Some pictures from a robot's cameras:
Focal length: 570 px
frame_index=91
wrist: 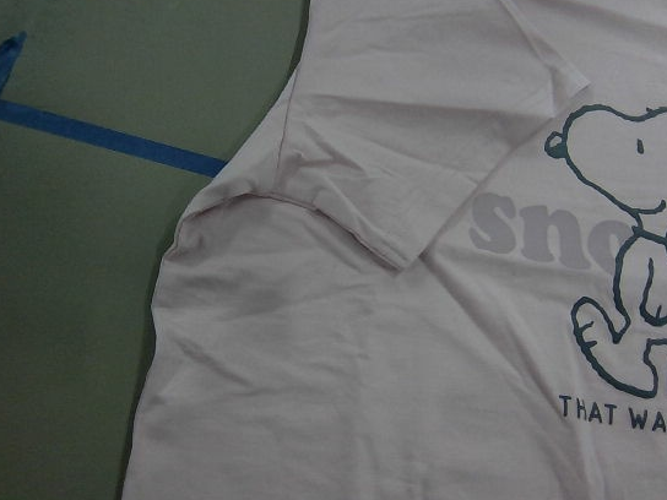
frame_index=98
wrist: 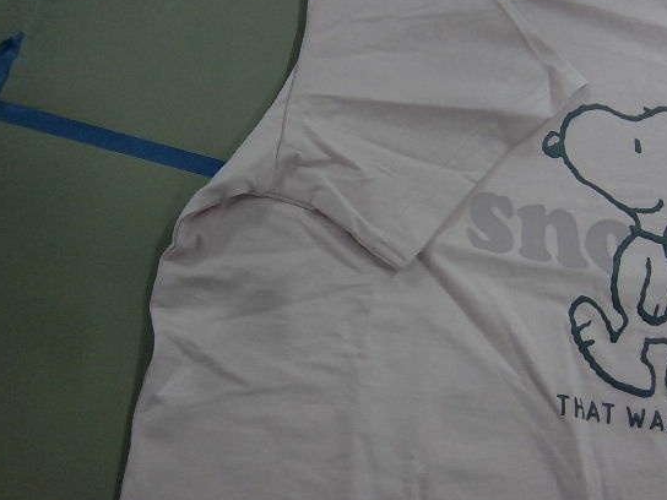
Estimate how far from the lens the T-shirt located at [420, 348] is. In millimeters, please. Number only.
279
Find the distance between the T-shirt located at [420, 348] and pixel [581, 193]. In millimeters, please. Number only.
129
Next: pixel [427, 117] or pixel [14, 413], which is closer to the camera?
pixel [14, 413]
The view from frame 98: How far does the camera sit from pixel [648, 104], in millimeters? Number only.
341
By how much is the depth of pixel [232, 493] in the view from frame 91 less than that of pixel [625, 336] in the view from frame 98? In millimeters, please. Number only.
55
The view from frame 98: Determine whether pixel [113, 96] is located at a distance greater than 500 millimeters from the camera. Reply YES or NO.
NO
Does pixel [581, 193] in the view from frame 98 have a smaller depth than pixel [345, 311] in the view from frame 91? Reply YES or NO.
NO
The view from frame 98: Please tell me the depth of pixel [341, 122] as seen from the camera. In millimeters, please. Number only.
297
